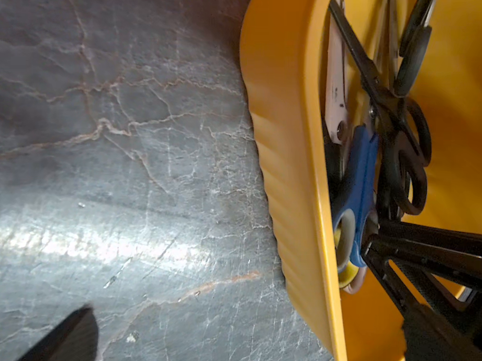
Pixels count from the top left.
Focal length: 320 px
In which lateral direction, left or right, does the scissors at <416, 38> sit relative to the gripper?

right

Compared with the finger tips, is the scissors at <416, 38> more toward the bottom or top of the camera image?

top

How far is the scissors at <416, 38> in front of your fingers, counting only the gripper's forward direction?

13.7 cm

